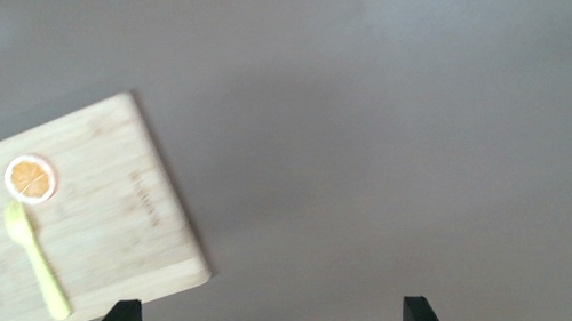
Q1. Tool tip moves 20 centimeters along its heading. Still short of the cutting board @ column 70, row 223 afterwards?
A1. yes

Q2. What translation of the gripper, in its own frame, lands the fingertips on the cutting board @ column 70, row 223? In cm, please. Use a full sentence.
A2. Go 25.4 centimeters to the left, 7.2 centimeters down and 34.1 centimeters forward.

